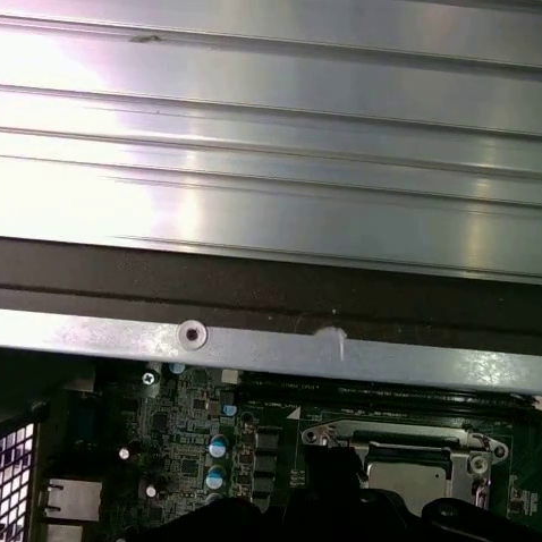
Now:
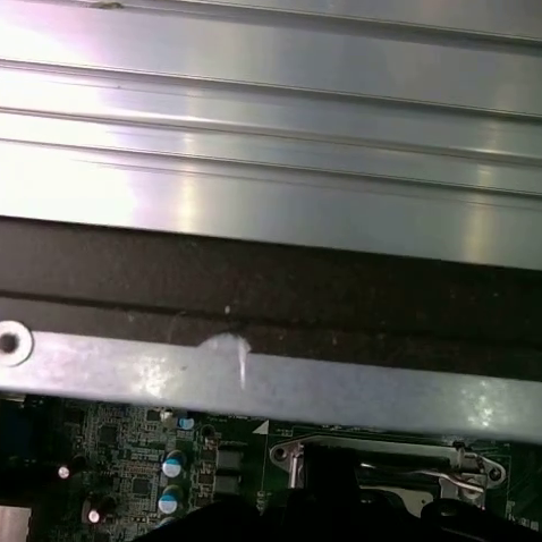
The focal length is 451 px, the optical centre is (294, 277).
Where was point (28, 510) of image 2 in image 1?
[100, 484]
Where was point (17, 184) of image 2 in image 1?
[71, 200]
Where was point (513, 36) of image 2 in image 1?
[510, 64]
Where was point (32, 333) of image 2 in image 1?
[206, 328]
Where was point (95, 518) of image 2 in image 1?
[152, 493]
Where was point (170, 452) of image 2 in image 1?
[214, 436]
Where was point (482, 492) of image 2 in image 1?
[488, 467]
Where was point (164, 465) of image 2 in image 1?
[211, 447]
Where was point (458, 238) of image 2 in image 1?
[459, 244]
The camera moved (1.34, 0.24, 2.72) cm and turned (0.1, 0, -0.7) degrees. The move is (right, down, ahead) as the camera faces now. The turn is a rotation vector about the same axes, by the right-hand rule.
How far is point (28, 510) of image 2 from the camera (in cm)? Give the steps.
In image 1: (100, 484)
Lens distortion: small
Without the rotation = (100, 484) rotated by (-0.1, 0, 0.7) degrees = (97, 483)
Shift in x = 97 - 28 = 69 px
Pixels from centre = 97 - 294 = -197 px
Depth = (focal length · move right - pixels from centre · move ahead) / shift = (451 · 1.34 - (-197) · 2.72) / 69 = (604.34 - (-535.84)) / 69 = 1140.18 / 69 = 16.5 cm
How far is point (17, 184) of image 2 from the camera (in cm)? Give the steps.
In image 1: (71, 200)
Lens distortion: small
Without the rotation = (71, 200) rotated by (-0.1, 0, 0.7) degrees = (72, 198)
Shift in x = 72 - 17 = 55 px
Pixels from centre = 72 - 294 = -222 px
Depth = (focal length · move right - pixels from centre · move ahead) / shift = (451 · 1.34 - (-222) · 2.72) / 55 = (604.34 - (-603.84)) / 55 = 1208.18 / 55 = 22.0 cm
